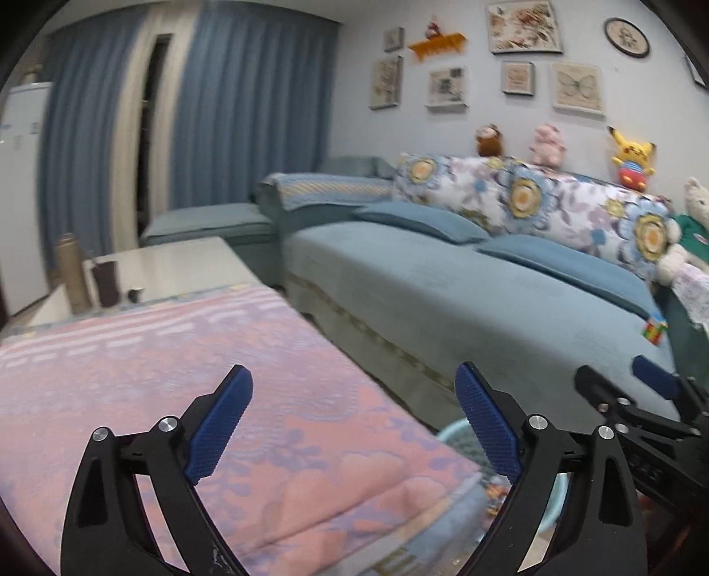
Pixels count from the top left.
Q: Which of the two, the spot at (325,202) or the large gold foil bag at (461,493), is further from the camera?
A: not visible
Q: Locate any blue pleated curtains with one point.
A: (253,111)
Q: The spot at (267,172) and the long teal fabric sofa at (465,284): which is further from the camera?
A: the spot at (267,172)
Q: distance the pink patterned table cloth at (177,399) and the spot at (383,134)
A: about 83.6 inches
